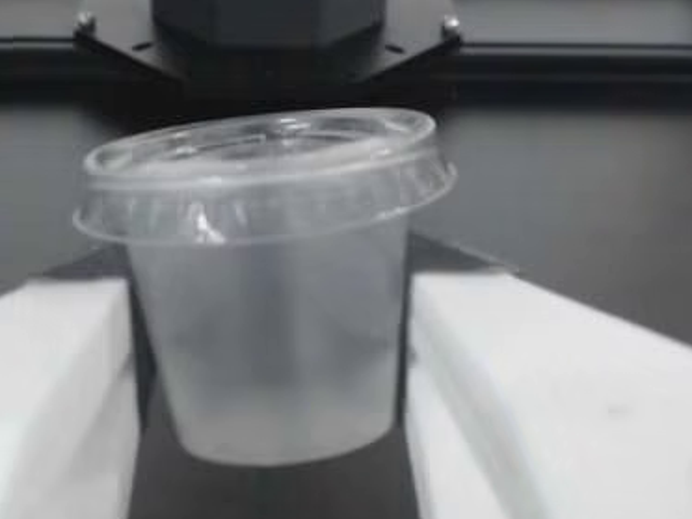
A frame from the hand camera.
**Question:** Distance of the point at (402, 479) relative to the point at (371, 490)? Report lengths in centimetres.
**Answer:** 1.1 cm

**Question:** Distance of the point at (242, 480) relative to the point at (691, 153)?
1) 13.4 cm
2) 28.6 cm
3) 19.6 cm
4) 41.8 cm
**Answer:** 2

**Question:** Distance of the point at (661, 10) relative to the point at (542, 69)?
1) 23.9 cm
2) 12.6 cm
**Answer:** 2

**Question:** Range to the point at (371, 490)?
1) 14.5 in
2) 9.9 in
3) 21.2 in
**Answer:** 1

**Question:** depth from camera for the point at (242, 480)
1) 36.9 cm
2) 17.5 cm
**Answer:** 1

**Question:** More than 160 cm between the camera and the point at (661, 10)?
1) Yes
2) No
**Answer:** 2

